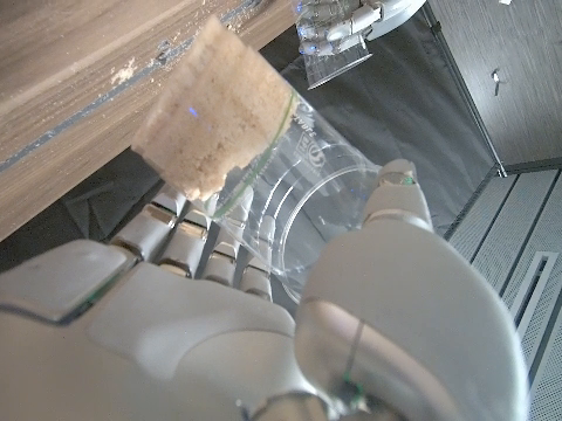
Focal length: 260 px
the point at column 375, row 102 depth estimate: 86.1 cm
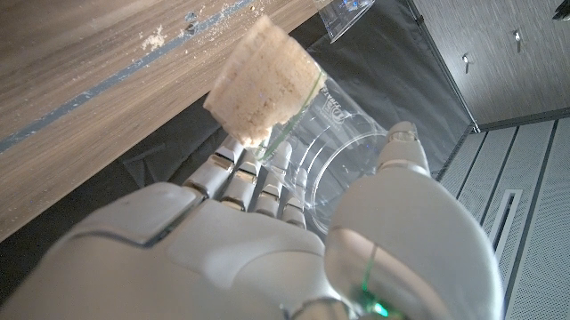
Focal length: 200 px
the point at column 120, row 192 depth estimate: 45.9 cm
